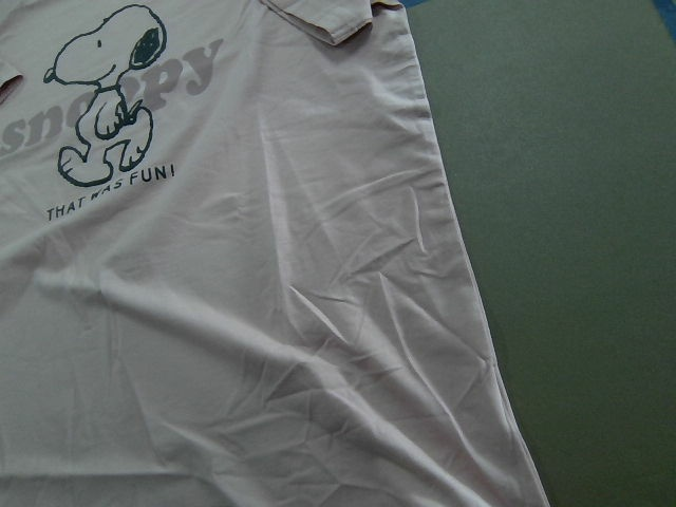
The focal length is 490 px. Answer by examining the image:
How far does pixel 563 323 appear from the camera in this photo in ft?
0.826

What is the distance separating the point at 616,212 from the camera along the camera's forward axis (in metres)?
0.262

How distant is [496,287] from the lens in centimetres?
26.7

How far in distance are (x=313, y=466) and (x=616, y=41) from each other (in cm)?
30.4

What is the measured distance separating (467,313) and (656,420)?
9.9cm

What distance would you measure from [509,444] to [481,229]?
0.114 meters

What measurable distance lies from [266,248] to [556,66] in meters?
0.212

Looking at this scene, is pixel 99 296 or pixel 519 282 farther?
pixel 99 296

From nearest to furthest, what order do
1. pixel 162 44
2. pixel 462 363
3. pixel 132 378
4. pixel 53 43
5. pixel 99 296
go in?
pixel 462 363, pixel 132 378, pixel 99 296, pixel 162 44, pixel 53 43

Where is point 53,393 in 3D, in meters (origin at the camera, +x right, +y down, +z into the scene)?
(-0.187, 0.093, 0.319)

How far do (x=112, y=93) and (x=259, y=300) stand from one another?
0.229 m

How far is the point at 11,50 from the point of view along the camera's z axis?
0.455 metres

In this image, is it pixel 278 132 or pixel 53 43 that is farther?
pixel 53 43

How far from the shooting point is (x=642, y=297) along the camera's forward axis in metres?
0.246

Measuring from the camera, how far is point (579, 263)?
259 mm

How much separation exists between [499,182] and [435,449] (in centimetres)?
15.2

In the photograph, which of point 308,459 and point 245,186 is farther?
point 245,186

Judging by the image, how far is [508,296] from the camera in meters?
0.264

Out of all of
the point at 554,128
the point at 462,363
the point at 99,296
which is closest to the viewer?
the point at 462,363

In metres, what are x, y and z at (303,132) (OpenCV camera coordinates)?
(-0.024, -0.082, 0.334)

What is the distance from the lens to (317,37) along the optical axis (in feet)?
1.171

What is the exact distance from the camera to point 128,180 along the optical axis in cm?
35.6

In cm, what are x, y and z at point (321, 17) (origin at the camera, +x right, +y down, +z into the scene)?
(-1.3, -17.0, 35.4)
